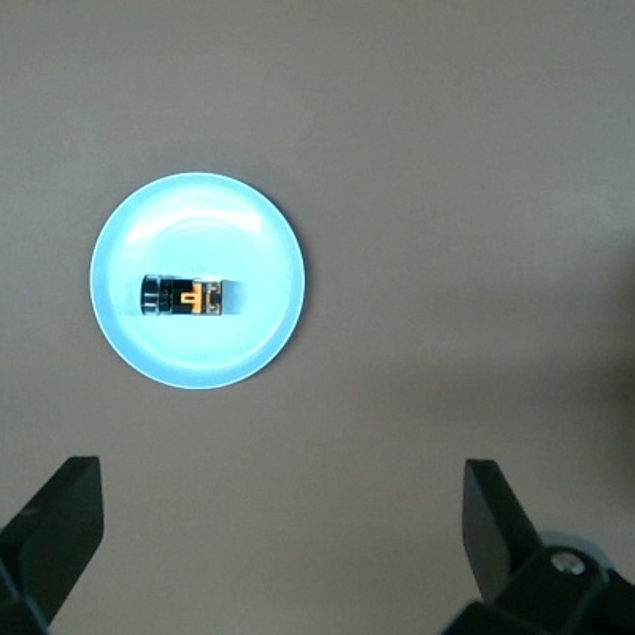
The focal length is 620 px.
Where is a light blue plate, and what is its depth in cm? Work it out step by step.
Pixel: (197, 223)
Edge pixels: (197, 173), (197, 388)
Size in pixels = 388 − 173 = 215 px
Actual size ≈ 18.5 cm
Distance = focal length × actual size ÷ size in pixels = 620 × 18.5 ÷ 215 = 53.3 cm
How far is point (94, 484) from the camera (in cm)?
14.9
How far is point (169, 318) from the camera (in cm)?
54.3
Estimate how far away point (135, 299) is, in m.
0.544
